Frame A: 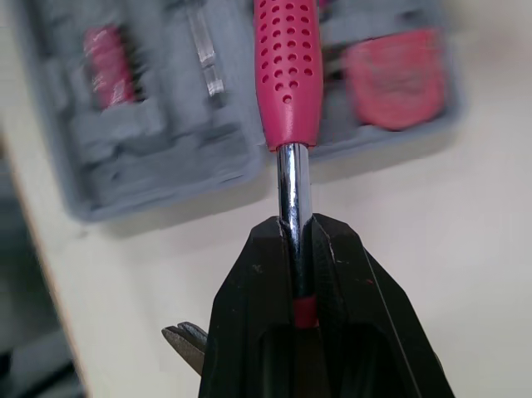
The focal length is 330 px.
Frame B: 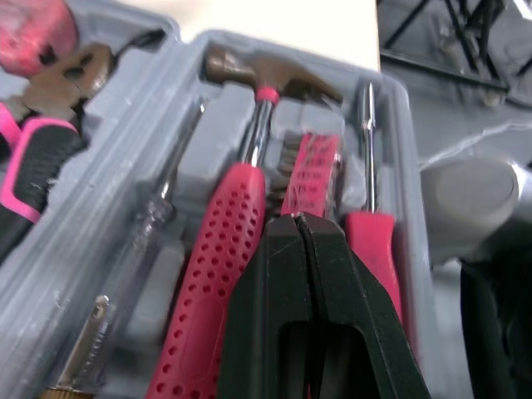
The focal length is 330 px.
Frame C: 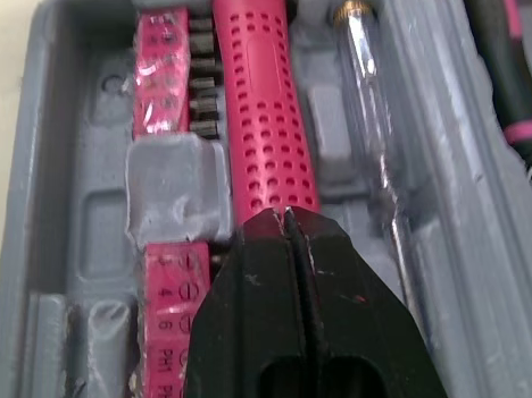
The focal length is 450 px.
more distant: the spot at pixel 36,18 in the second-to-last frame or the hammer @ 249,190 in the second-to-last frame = the spot at pixel 36,18 in the second-to-last frame
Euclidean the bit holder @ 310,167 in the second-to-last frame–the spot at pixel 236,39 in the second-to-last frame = 0.099 m
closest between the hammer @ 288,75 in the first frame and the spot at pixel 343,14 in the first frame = the hammer @ 288,75 in the first frame
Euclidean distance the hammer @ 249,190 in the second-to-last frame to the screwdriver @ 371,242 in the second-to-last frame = 0.049 m
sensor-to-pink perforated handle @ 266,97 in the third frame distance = 0.128 m
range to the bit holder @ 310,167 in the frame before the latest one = 0.135 m
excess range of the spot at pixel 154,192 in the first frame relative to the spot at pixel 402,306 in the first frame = 0.131 m
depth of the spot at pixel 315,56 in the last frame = 0.143 m
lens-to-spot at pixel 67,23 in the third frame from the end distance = 0.194 m
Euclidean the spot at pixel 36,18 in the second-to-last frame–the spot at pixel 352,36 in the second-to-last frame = 0.215 m
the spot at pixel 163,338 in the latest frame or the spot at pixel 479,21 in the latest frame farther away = the spot at pixel 479,21 in the latest frame
